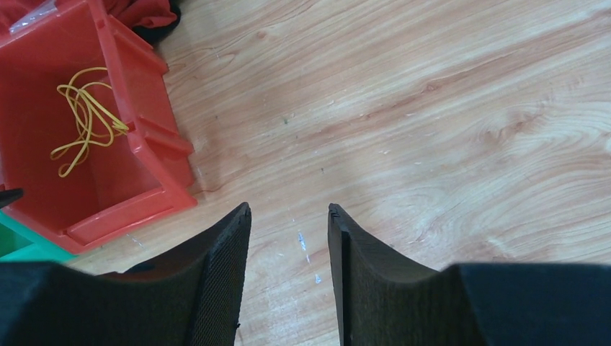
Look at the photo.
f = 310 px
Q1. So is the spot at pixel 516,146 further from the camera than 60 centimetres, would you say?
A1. No.

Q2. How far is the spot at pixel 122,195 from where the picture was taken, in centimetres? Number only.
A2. 29.4

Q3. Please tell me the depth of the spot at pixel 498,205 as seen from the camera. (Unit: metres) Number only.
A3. 0.229

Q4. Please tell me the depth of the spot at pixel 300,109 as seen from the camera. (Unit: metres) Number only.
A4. 0.271

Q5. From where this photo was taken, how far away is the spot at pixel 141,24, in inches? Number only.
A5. 11.1

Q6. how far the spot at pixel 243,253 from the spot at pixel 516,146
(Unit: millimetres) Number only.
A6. 217

